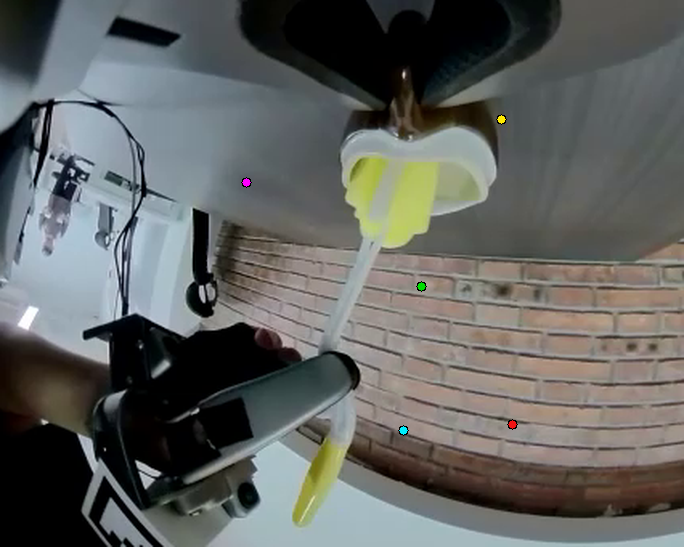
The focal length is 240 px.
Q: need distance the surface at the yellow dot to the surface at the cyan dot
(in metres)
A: 0.772 metres
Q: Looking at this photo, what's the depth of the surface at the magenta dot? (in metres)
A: Estimated at 0.402 metres.
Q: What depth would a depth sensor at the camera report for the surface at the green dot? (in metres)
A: It's 0.667 metres away.
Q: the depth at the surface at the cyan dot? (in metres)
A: It's about 0.644 metres away.
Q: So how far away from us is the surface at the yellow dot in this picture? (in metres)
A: It's about 0.126 metres away.
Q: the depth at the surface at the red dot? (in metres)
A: It's 0.472 metres away.
